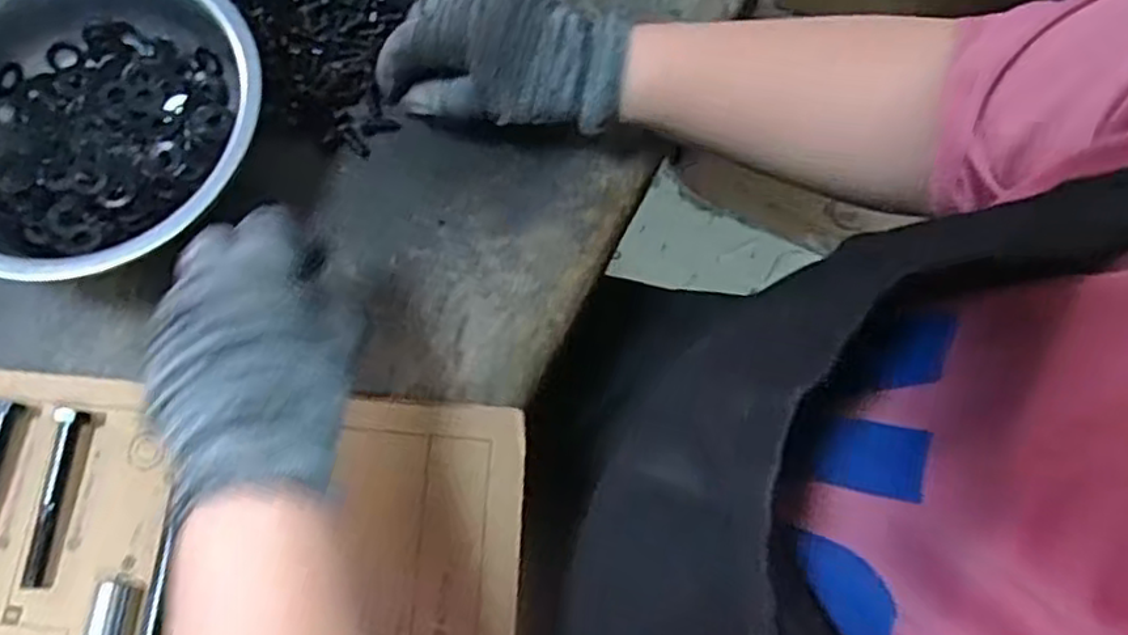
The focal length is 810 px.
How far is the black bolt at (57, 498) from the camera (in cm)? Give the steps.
Edge pixels: (76, 409), (38, 589)
Real size ≈ 8.1 cm
Size in pixels = √((76 − 38)² + (589 − 409)²) = 184 px
Depth = focal length × real size / size in pixels = 810 × 8.1 / 184 = 35.7 cm
